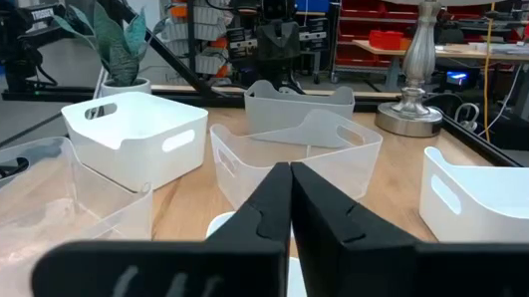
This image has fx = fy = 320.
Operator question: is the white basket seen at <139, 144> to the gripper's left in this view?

Yes.

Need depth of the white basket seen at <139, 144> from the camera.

0.387 metres.

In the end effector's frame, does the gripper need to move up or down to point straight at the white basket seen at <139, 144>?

Down.

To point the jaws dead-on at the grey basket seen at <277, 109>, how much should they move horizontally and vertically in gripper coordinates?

Right by 0.023 metres; down by 0.123 metres.

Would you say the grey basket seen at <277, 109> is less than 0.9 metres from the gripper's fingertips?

Yes.

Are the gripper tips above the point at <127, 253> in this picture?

Yes.

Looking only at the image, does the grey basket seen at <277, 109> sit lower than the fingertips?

No.

